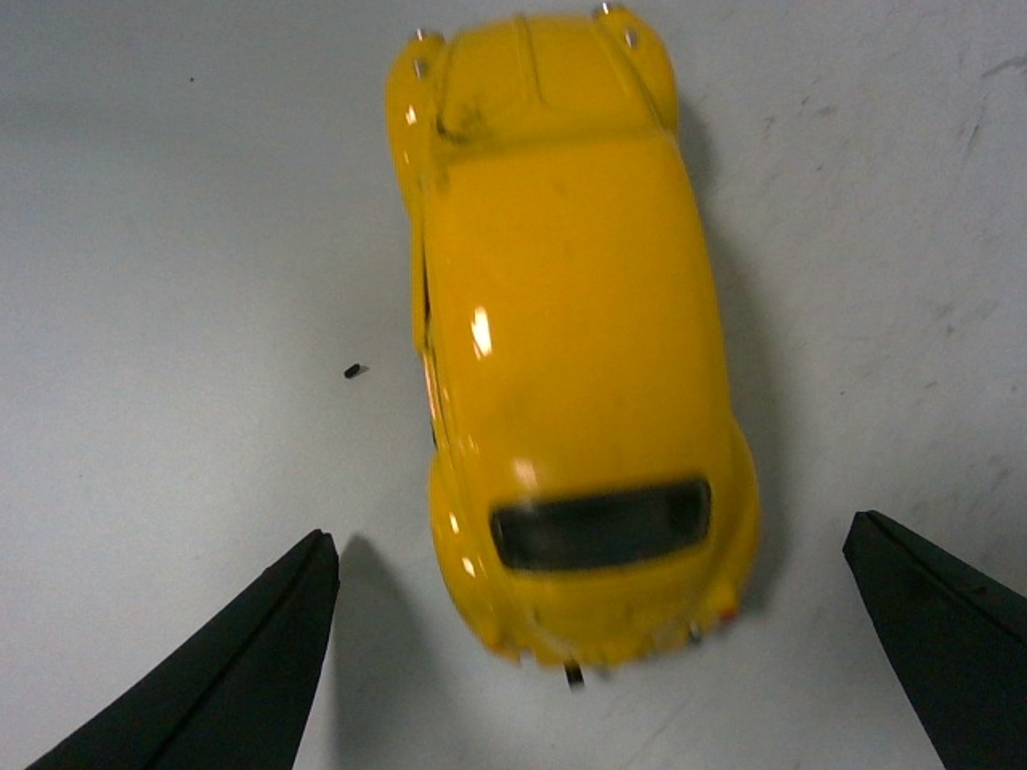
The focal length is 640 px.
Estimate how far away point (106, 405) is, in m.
0.113
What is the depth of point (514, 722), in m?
0.101
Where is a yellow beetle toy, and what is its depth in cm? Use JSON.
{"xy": [570, 337], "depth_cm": 7.6}
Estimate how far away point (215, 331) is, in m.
0.114
